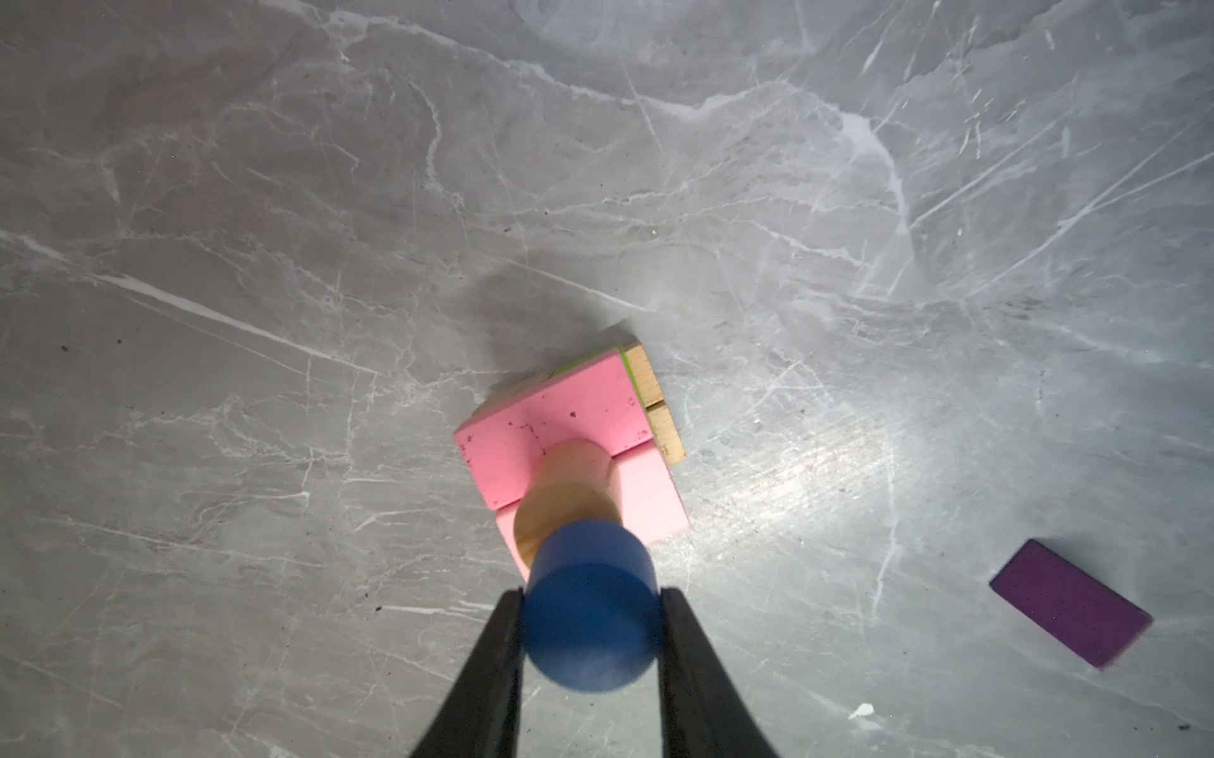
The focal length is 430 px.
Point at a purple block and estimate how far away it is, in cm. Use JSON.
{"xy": [1072, 606], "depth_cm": 18.8}
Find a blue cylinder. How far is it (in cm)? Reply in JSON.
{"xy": [592, 609], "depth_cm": 8.6}
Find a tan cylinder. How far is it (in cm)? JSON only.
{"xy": [575, 480], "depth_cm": 11.0}
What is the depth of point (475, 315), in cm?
19.2
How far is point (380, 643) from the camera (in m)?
0.22
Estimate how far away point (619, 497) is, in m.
0.12
